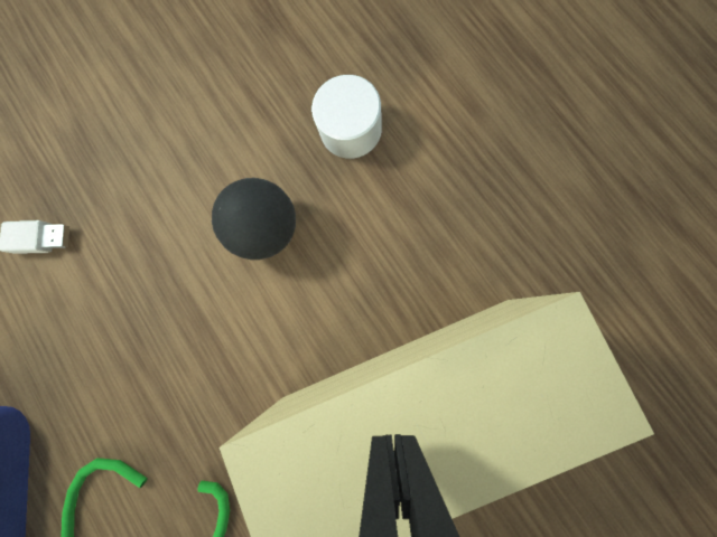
**Which is farther out, the block at [457, 410] or the ball at [253, 218]?**
The ball

**The cylinder at [347, 115] vs the point at [95, 153]: is the first one farther from the camera? Reply YES or NO.**
NO

**Taking 10 cm as the threshold, is the USB stick at [33, 236] beyond it from the camera? Reply YES or NO.**
YES

**Please tell me the depth of the point at [582, 62] as seen from the camera. No need to be exact.**
About 20 cm

**Estimate the distance that separates the USB stick at [33, 236] and the block at [457, 410]. No need to be exact.**
About 23 cm

**Estimate the real-world distance between the cylinder at [347, 115] and the ball at [253, 218]. No need to be exact.**
About 7 cm

**What distance separates the point at [44, 97] from the camera? No need to be exact.**
About 23 cm

